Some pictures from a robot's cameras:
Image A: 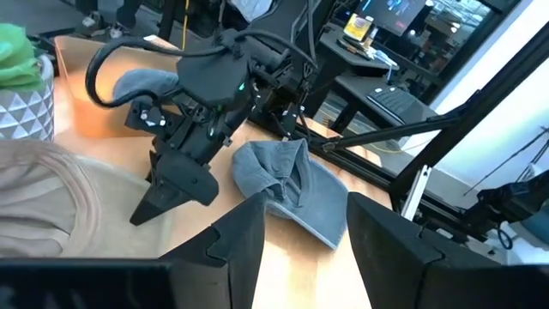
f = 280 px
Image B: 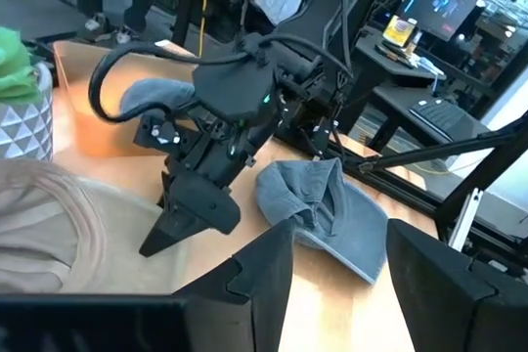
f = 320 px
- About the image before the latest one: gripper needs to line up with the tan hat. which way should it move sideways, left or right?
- left
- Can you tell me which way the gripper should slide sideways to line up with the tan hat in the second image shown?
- left
